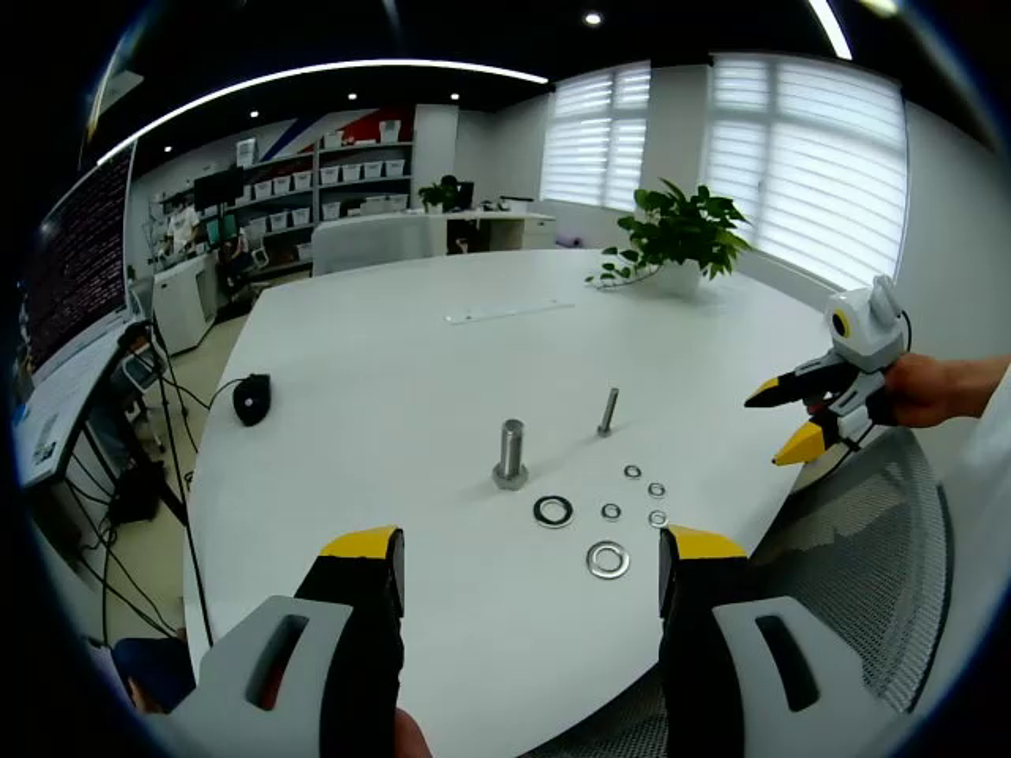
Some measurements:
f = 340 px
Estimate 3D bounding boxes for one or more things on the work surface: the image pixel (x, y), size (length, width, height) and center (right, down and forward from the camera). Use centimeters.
- large metal bolt: [509, 472], [3.0, 2.0, 6.7], [0.3, 7.1, 29.4] cm

